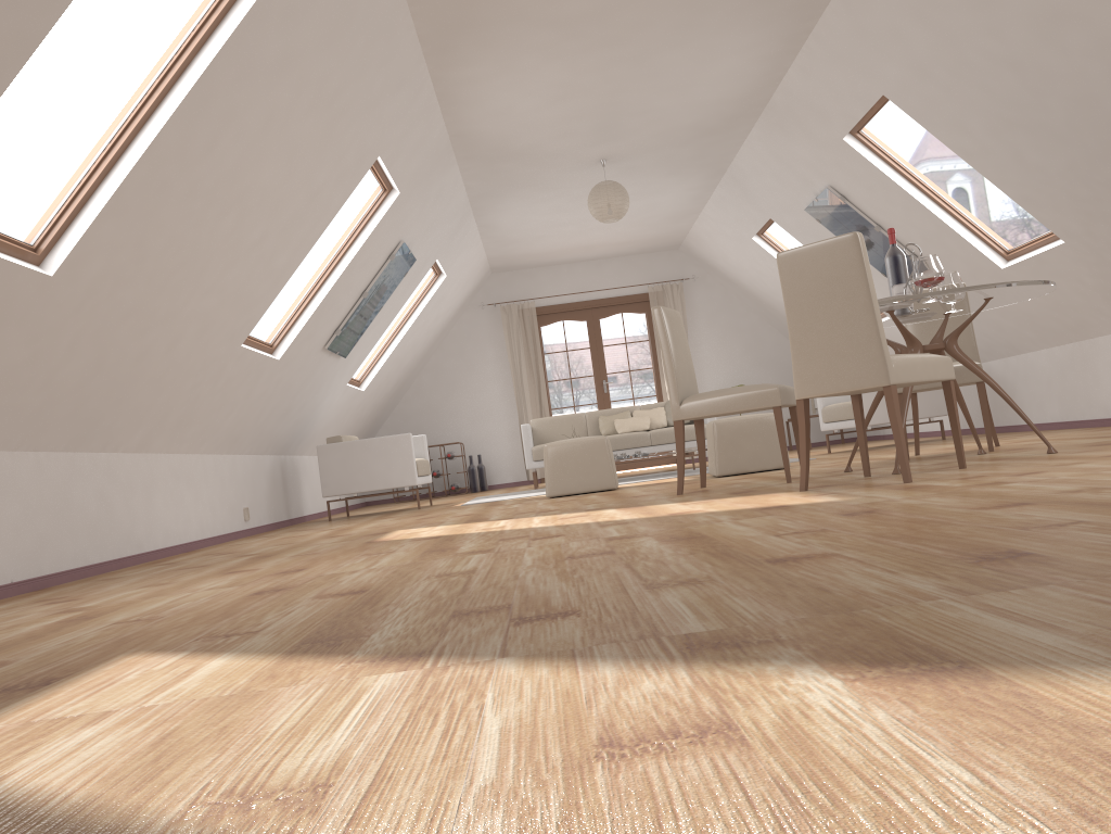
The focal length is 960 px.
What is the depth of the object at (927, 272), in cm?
433.9
